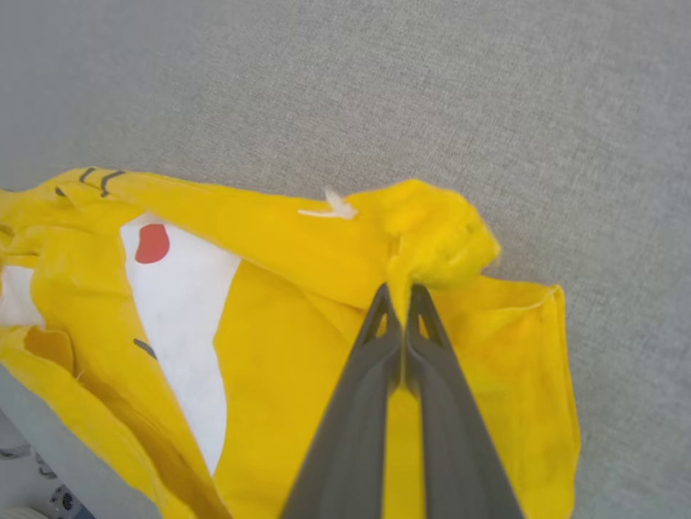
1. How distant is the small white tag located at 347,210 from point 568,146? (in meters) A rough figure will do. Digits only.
0.10
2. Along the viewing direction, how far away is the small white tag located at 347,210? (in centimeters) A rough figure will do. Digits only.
14
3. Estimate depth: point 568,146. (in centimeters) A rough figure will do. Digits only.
14
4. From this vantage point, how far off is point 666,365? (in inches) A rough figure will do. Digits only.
5
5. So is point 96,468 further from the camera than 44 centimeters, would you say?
No
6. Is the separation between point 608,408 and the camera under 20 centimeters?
Yes
